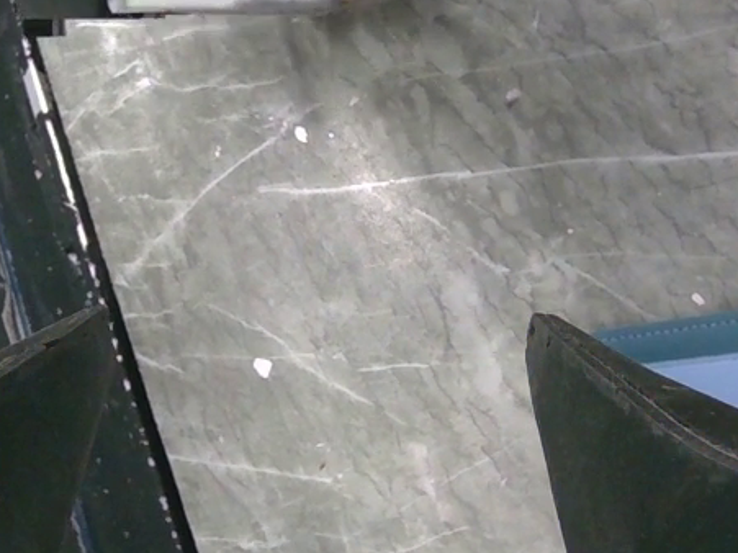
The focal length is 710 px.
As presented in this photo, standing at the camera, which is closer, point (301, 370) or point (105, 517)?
point (301, 370)

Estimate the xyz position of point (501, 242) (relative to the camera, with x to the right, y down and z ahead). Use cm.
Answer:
(5.1, -1.3, 27.5)

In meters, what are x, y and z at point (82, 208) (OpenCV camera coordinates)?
(-0.155, -0.037, 0.375)

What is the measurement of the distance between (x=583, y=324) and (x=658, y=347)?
0.027m

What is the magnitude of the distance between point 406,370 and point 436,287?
0.037 meters

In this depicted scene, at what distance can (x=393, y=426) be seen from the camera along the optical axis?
29.8cm

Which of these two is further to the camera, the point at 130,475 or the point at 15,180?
the point at 15,180

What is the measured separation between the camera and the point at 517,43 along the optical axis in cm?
26.9

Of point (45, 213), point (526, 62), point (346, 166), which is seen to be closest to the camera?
point (526, 62)

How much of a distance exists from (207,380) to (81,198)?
12.6 centimetres

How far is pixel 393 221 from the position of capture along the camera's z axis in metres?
0.294

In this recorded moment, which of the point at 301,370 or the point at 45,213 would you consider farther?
the point at 45,213

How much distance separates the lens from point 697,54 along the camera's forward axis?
0.243 metres

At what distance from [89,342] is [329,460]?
0.626 feet

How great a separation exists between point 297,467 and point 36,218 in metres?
0.207

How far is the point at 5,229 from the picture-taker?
1.315 feet

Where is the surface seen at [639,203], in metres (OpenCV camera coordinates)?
(0.095, -0.026, 0.253)

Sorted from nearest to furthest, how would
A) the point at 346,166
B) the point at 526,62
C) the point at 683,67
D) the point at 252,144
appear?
the point at 683,67
the point at 526,62
the point at 346,166
the point at 252,144

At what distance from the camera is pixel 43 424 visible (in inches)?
4.58

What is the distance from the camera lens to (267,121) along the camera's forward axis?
0.321 meters

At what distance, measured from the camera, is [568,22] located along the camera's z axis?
261 millimetres

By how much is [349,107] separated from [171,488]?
0.681ft

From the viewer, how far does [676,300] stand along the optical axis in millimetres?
249
